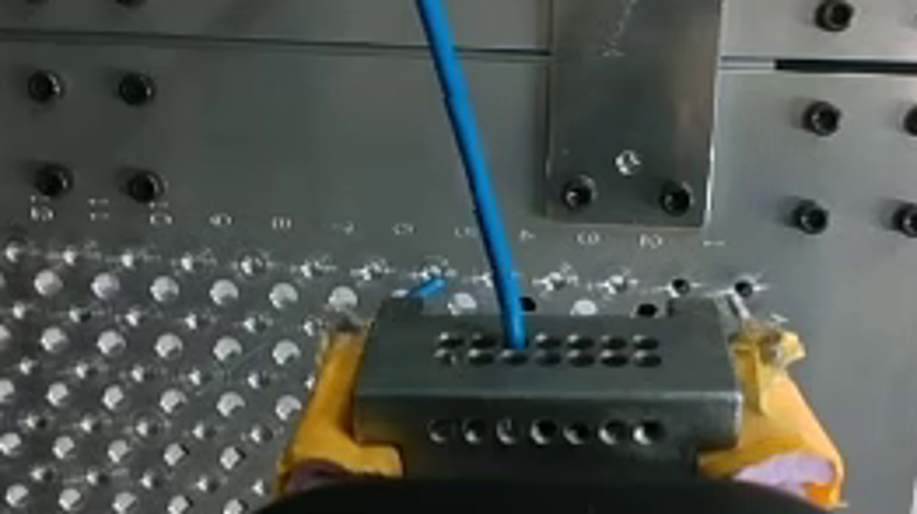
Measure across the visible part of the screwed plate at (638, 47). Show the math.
Actual size ≈ 5.4 cm
Edges: (547, 49), (718, 54)
Size in pixels = √((718 - 547)² + (54 - 49)²) = 171 px
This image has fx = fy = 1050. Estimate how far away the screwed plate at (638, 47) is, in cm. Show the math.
Depth = focal length × actual size / size in pixels = 1050 × 5.4 / 171 = 33.2 cm
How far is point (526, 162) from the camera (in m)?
0.351
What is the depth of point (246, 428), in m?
0.371
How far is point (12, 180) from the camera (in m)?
0.349
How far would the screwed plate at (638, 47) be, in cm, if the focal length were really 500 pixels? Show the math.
Depth = focal length × actual size / size in pixels = 500 × 5.4 / 171 = 15.8 cm
